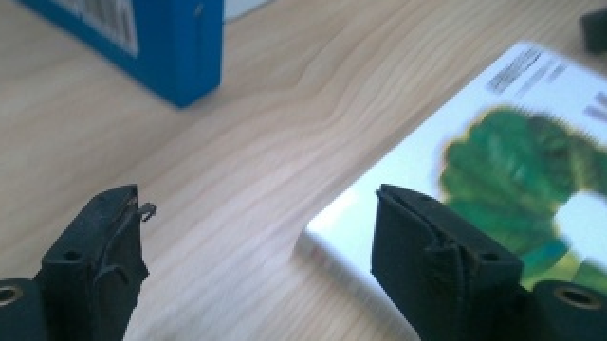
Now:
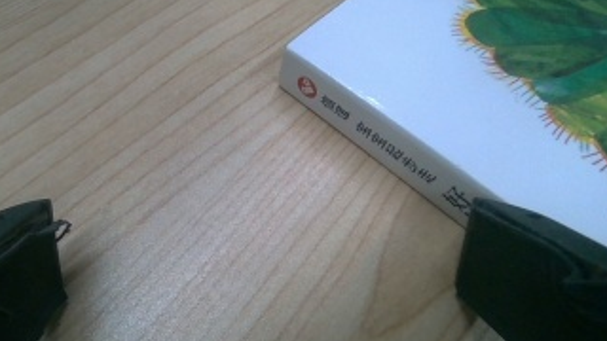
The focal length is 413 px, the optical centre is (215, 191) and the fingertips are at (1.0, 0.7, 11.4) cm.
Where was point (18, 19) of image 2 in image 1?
[89, 174]
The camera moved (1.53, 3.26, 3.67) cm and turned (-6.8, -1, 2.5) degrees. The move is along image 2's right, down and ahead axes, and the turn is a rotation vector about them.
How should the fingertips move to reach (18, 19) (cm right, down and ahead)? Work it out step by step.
Match in image 1: (89, 174)
Lens distortion: small
With the camera's turn undone = (89, 174) rotated by (6.8, 1, -2.5) degrees = (94, 130)
Parallax in y = 130 - 19 = 111 px
Pixels from centre = 130 - 191 = -61 px
Depth = (focal length * move down - pixels from centre * move ahead) / parallax = (413 * 3.26 - (-61) * 3.67) / 111 = (1346.38 - (-223.87)) / 111 = 1570.25 / 111 = 14.1 cm
Right of the camera = (x - centre x) * depth / focal length = (18 - 215) * 14.1 / 413 = -6.7 cm
Down from the camera = (y - centre y) * depth / focal length = (19 - 191) * 14.1 / 413 = -5.9 cm
From the fingertips = (right, down, depth) - fingertips = (-6.7, -5.9, 14.1) - (1.0, 0.7, 11.4) = (-7.7, -6.6, 2.7) cm
Between the fingers? no
